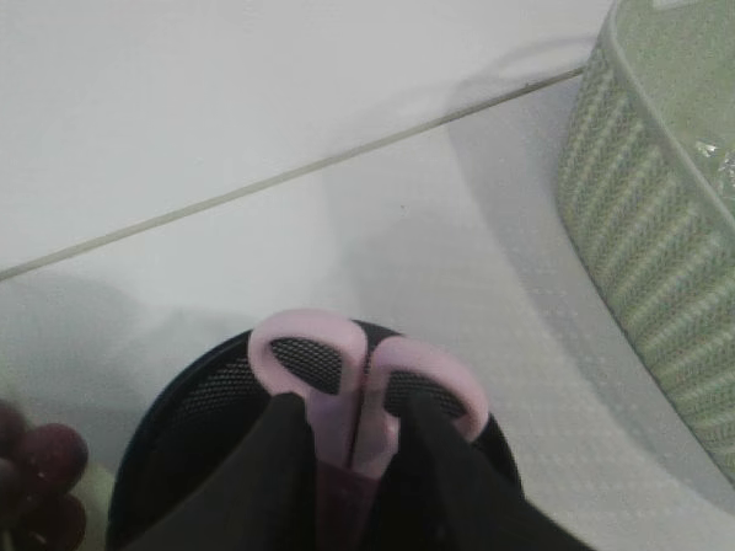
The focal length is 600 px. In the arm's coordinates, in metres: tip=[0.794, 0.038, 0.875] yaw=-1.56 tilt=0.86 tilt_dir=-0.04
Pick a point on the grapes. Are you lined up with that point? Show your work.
Grapes: pixel (11, 479)
Spot straight below the gripper: (330, 506)
Offset right in the image ≈ -0.077 m
Offset up in the image ≈ -0.004 m
Image right, in the arm's axes = (cos(yaw), sin(yaw)) = (cos(-1.56), sin(-1.56)) = (0.011, -1.000)
Image up, in the arm's axes = (-sin(yaw), cos(yaw)) = (1.000, 0.011)
Move = offset right · image right + offset up · image up = -0.077 · (0.011, -1.000) + (-0.004) · (1.000, 0.011) = (-0.005, 0.077) m
Target = tip + move = (0.794, 0.038) + (-0.005, 0.077) = (0.789, 0.115) m
Distance to move = √((-0.005)² + 0.077²) = 0.077 m
Lined up (within 0.02 m)? 0.077 ≥ 0.02, so no
